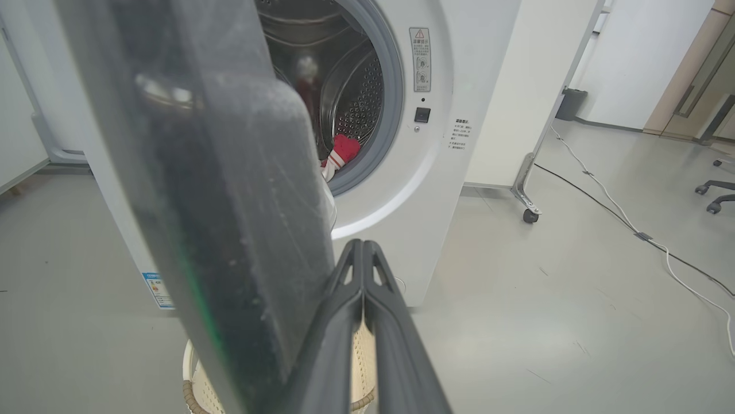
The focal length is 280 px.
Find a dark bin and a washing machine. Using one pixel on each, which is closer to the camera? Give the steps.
Dark bin: pixel (575, 95), depth ≈ 271.2 cm
Washing machine: pixel (386, 62), depth ≈ 36.8 cm
Depths: 36.8 < 271.2
Closer to the camera: washing machine
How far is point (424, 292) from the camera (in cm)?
64.2
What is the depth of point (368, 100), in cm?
45.1
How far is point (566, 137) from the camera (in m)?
2.36
